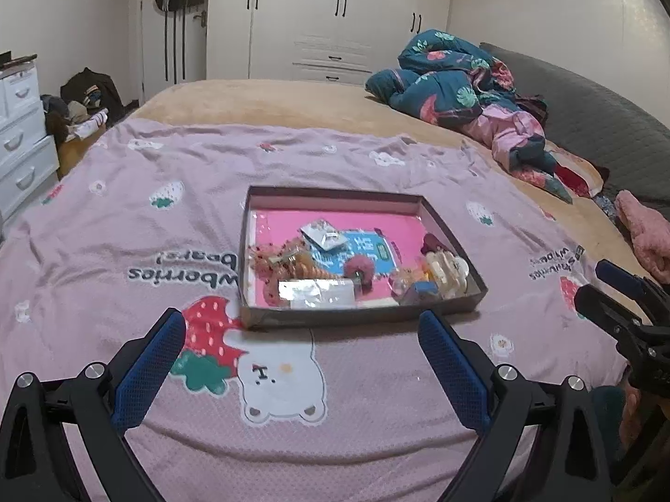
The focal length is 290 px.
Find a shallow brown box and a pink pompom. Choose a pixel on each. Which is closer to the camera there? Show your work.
Shallow brown box: pixel (260, 198), depth ≈ 44.1 cm
Pink pompom: pixel (361, 265), depth ≈ 32.8 cm
Compare the depths: 32.8 < 44.1
Answer: pink pompom
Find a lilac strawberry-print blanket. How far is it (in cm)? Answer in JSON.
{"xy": [348, 440], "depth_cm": 19.3}
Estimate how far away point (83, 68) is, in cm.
154.9
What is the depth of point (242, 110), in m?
0.93
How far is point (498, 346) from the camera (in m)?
0.27
